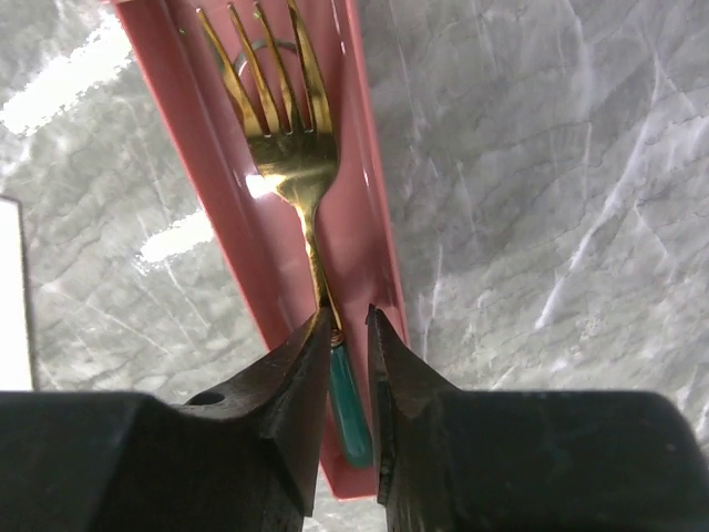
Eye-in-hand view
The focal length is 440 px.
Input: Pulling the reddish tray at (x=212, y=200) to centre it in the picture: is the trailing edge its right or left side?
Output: left
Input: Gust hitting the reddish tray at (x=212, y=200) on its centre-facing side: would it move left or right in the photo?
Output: left
